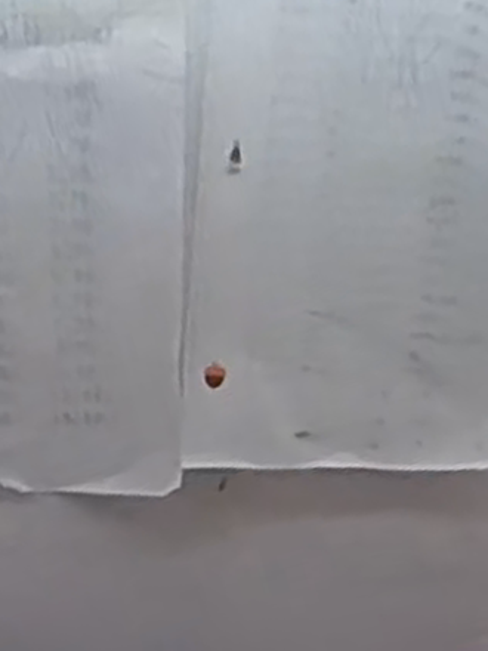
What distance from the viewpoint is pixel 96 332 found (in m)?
0.63

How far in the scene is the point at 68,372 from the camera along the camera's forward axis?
0.64m

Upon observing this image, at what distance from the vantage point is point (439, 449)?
69.0 centimetres

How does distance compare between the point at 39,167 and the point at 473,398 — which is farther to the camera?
the point at 473,398

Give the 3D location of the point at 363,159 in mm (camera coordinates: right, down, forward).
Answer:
(62, -86, 635)

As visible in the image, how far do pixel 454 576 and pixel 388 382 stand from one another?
0.14 metres

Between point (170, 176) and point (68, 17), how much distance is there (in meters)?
0.09

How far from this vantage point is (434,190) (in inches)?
25.53

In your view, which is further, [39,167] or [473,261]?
[473,261]

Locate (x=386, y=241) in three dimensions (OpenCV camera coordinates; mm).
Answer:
(77, -44, 651)

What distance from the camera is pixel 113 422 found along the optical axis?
644 mm

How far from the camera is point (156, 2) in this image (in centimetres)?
59.1

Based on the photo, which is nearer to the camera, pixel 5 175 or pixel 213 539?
pixel 5 175

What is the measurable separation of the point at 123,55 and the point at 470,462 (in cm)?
30.8

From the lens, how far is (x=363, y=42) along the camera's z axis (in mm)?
616

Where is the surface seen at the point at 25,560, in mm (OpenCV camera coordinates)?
(-131, 140, 667)

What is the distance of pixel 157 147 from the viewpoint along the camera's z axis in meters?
0.61

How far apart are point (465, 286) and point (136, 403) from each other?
19.6cm

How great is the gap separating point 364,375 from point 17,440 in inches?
8.01

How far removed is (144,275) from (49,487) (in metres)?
0.14

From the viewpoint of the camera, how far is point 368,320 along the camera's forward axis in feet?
2.17
